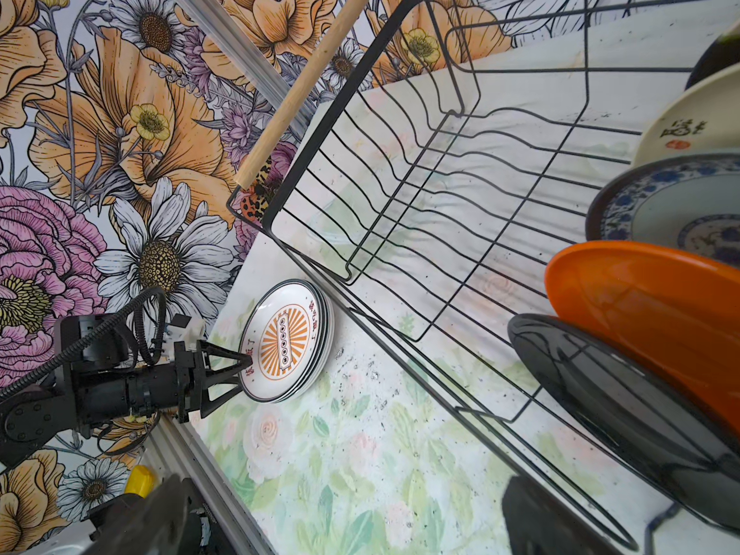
Please estimate how far the blue-patterned plate at [720, 212] lies ahead of the gripper tips along its pointing axis. A rough figure will do. Spell it out.
Answer:
Thirteen centimetres.
need to line up on the blue-patterned plate at [720, 212], how much each way
A rough figure will do. Spell it out.
Answer:
Right by twenty-two centimetres, up by five centimetres.
Say whether the orange plate at [695, 343] is less than 11 centimetres from the pincer tips. Answer yes or no.
Answer:
No.
